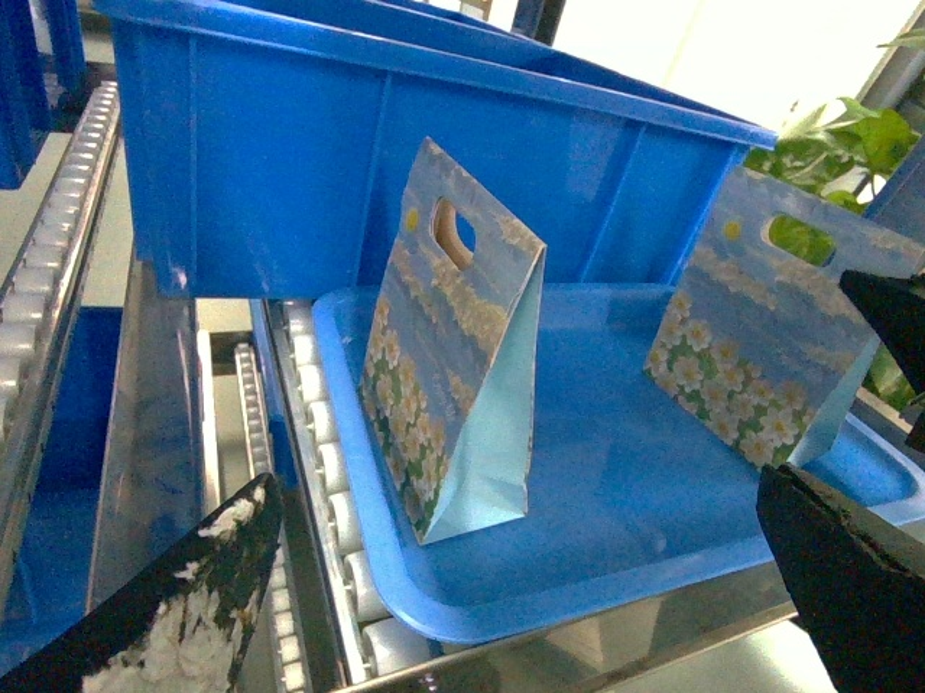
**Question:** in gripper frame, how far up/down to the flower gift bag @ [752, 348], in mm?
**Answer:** down by 106 mm

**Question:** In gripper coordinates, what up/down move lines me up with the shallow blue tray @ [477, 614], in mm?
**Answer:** down by 122 mm

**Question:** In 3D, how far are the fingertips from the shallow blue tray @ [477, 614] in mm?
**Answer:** 138 mm

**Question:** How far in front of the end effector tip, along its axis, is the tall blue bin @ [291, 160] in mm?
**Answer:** 280 mm

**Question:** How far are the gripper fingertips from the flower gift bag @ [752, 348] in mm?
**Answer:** 307 mm

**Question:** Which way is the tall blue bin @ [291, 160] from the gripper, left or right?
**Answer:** left

